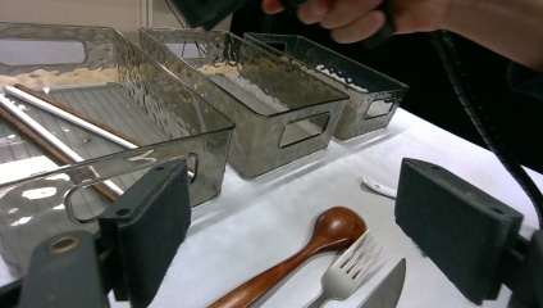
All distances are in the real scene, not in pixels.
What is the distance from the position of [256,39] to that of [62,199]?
455 mm

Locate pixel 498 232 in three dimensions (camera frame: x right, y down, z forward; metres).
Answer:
(0.055, 0.019, 0.065)

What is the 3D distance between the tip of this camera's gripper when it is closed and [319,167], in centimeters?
23.0

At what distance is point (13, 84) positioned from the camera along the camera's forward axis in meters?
0.31

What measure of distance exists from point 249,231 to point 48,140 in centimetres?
20.4

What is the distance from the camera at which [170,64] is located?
333mm

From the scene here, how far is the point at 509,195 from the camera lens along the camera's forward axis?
0.39 m

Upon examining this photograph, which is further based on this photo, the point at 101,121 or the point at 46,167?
the point at 101,121

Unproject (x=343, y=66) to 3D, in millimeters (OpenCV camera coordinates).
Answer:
(142, -168, 532)

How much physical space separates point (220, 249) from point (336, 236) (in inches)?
3.80

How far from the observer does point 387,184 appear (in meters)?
0.34

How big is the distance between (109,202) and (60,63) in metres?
0.23

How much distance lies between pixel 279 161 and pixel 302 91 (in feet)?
0.45

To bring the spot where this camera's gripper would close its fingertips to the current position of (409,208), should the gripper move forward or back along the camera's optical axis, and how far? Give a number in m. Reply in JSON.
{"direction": "back", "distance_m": 0.019}

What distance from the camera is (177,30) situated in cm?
42.1

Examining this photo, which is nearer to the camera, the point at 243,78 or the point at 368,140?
the point at 368,140

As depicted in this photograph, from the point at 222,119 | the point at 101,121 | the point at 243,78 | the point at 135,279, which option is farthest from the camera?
the point at 243,78

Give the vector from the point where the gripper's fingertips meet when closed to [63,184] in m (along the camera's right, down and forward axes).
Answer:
(-0.121, 0.010, 0.034)

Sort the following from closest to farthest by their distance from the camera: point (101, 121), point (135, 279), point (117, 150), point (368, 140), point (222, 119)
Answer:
point (135, 279) → point (222, 119) → point (117, 150) → point (101, 121) → point (368, 140)

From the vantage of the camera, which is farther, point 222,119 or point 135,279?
point 222,119

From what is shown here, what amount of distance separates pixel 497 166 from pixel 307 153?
0.36 meters

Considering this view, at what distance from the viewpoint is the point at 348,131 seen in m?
0.40

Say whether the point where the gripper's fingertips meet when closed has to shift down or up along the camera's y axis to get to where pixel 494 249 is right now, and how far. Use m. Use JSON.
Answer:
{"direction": "down", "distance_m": 0.017}

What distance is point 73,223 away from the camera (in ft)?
0.54

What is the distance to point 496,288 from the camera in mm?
70

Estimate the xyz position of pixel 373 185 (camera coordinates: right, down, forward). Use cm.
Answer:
(12.0, 3.7, 32.3)

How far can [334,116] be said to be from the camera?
334 mm
